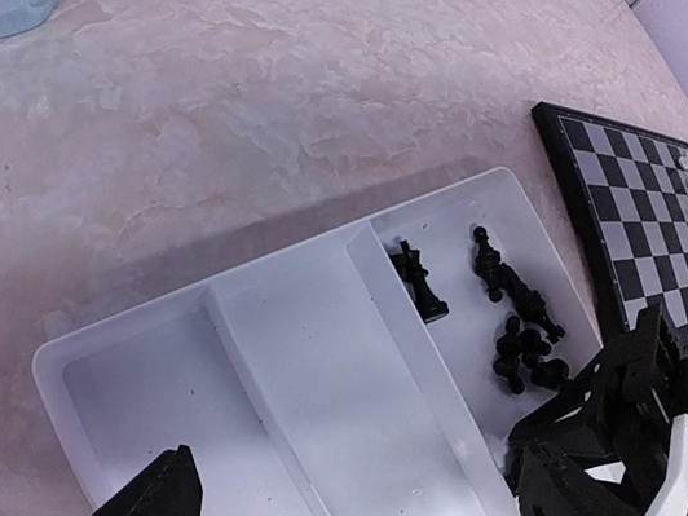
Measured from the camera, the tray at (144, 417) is 0.18 meters away.
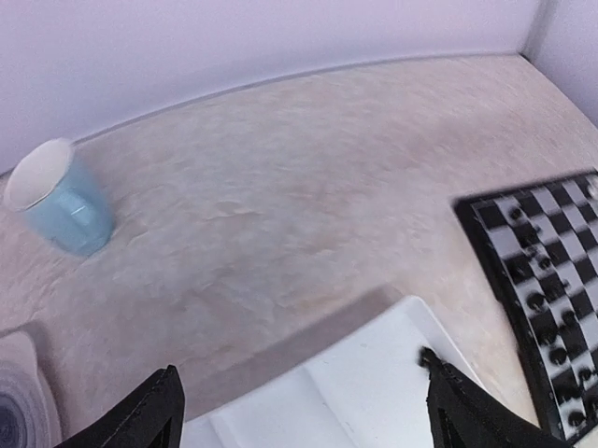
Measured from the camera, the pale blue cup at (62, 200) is 0.23 meters away.
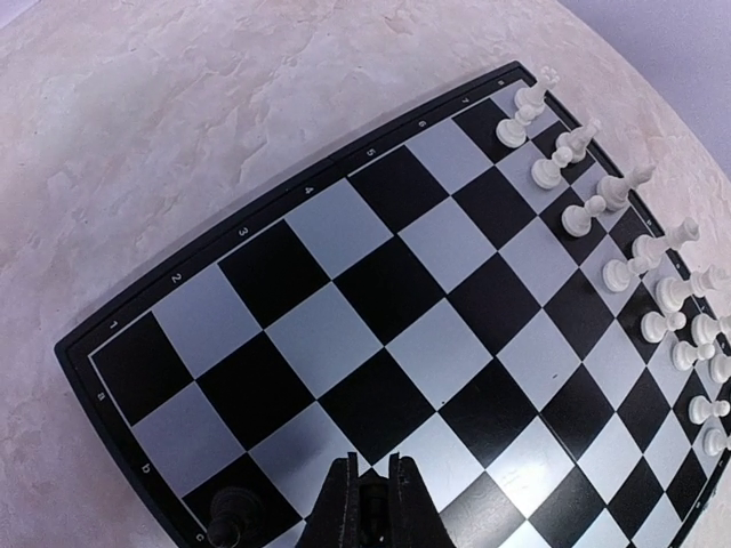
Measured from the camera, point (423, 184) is 0.17 meters away.
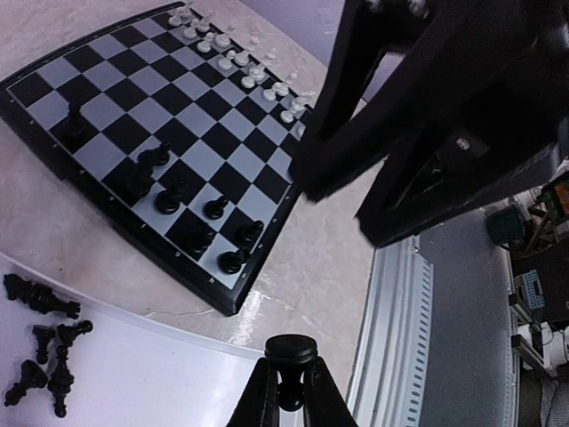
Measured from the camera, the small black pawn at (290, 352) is 0.08 meters away.
